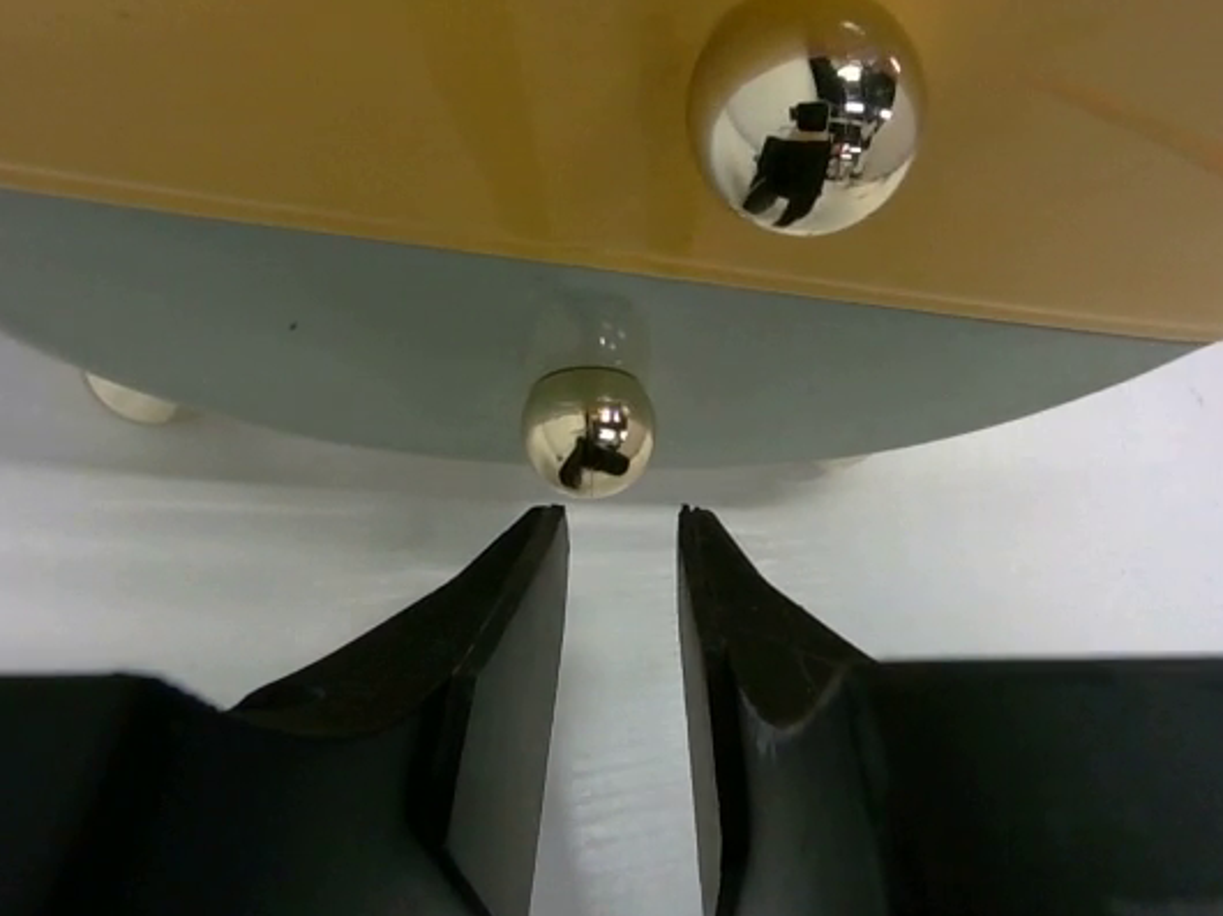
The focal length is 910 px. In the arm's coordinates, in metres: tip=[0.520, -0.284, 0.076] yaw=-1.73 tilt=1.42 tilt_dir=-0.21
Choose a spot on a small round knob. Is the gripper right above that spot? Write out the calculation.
Small round knob: at (587, 418)
Going straight down, the gripper lands at: (614, 533)
Gap right in the image ≈ -0.007 m
Gap up in the image ≈ 0.015 m
Image right, in the arm's axes = (cos(yaw), sin(yaw)) = (cos(-1.73), sin(-1.73)) = (-0.159, -0.987)
Image up, in the arm's axes = (-sin(yaw), cos(yaw)) = (0.987, -0.159)
Move = gap right * image right + gap up * image up = -0.007 * (-0.159, -0.987) + 0.015 * (0.987, -0.159) = (0.016, 0.005) m
Goal = tip + move = (0.520, -0.284) + (0.016, 0.005) = (0.536, -0.279) m
Distance to move = sqrt(0.016^2 + 0.005^2) = 0.017 m
Lined up (within 0.02 m)? 0.017 < 0.02, so yes
